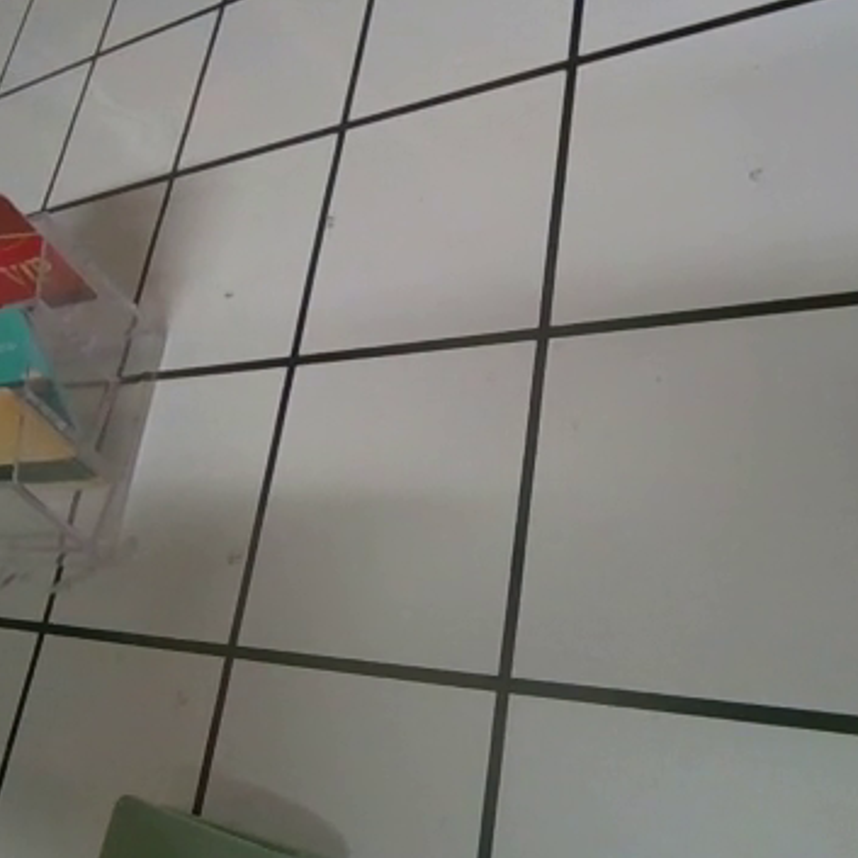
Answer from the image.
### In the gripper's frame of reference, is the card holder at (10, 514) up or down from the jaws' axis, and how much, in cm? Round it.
down: 17 cm

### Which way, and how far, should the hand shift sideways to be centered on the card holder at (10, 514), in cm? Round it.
left: 17 cm

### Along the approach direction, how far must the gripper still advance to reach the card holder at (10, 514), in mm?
254 mm

